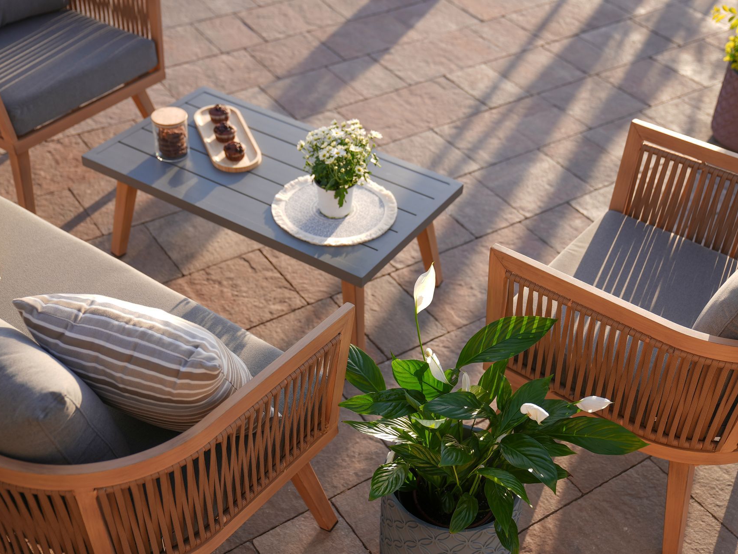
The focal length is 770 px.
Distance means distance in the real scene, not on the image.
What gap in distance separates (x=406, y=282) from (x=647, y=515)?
120 centimetres

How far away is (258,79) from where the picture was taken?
3965 millimetres

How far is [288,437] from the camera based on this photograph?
180 cm

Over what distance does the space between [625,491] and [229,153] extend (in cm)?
165

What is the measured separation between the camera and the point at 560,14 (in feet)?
15.3

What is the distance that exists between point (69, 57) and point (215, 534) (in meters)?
2.15

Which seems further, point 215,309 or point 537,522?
point 215,309

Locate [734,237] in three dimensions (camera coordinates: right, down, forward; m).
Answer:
(1.10, -0.12, 2.30)

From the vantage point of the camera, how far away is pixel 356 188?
261cm

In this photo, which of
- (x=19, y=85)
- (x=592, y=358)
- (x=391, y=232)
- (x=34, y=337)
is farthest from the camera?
(x=19, y=85)

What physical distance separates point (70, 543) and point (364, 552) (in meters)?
0.82

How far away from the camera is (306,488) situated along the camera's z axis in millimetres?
2015

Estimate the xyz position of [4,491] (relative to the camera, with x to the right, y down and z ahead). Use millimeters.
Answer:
(-683, 401, 1456)

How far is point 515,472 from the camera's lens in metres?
1.60

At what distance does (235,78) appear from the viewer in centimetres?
397

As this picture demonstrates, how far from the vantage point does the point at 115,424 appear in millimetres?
1520

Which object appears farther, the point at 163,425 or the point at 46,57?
the point at 46,57

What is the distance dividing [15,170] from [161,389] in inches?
72.3

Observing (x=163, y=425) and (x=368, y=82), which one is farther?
(x=368, y=82)

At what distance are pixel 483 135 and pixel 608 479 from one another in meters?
1.91

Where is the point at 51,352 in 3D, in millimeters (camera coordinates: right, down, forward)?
(-636, 152, 1555)

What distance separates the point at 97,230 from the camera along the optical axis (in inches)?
122

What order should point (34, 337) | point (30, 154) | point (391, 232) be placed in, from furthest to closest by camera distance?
point (30, 154)
point (391, 232)
point (34, 337)
